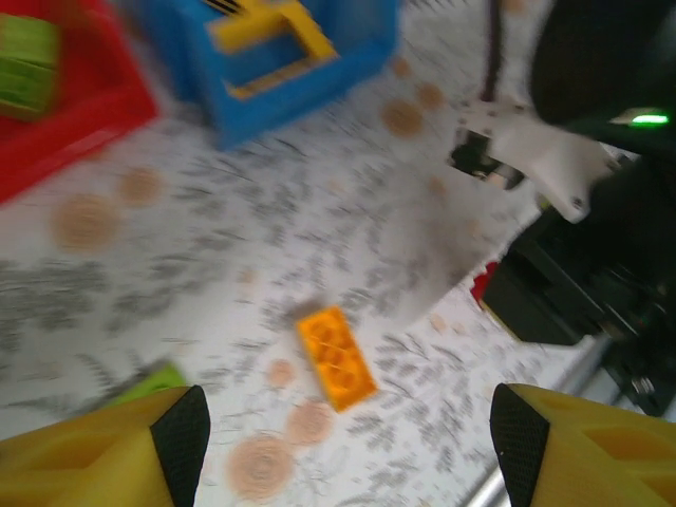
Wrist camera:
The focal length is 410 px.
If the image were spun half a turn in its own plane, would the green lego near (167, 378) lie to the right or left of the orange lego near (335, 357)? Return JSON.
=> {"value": "right"}
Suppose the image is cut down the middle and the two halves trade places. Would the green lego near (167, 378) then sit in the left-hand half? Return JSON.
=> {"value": "no"}
